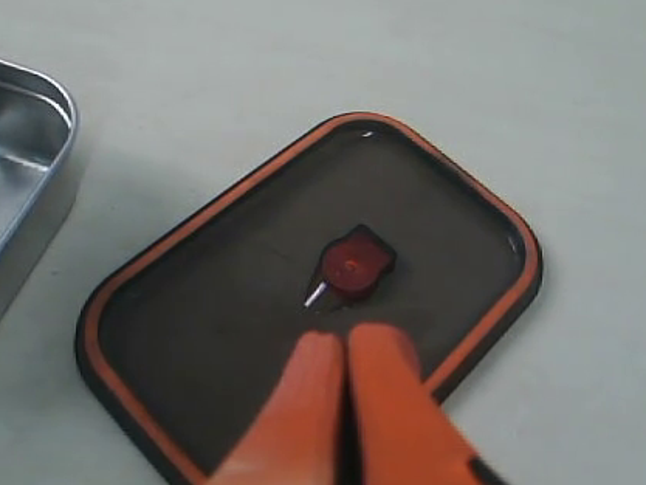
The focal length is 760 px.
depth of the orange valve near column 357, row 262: 0.387 m
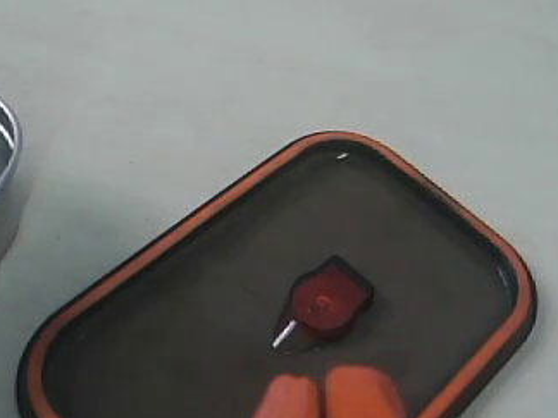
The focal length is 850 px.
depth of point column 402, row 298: 0.400 m
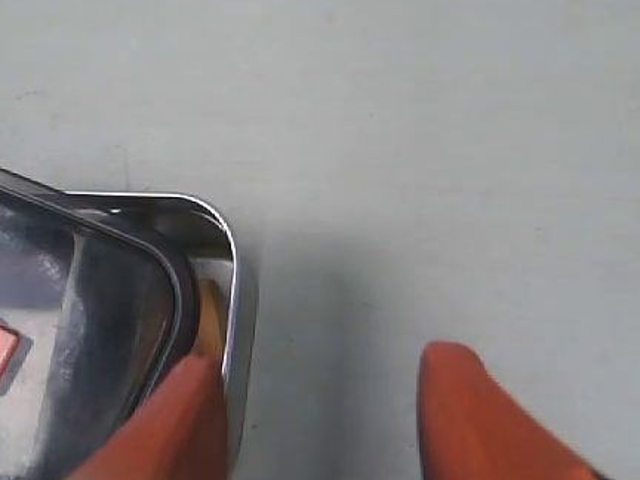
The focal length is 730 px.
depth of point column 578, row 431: 0.329 m
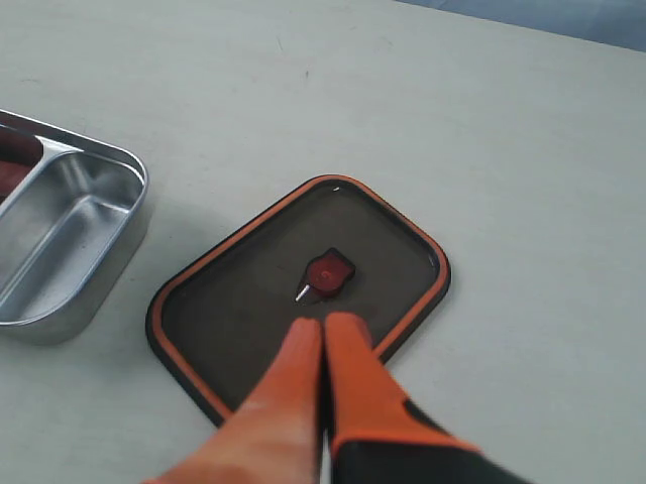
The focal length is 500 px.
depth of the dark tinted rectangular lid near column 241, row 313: 0.369 m
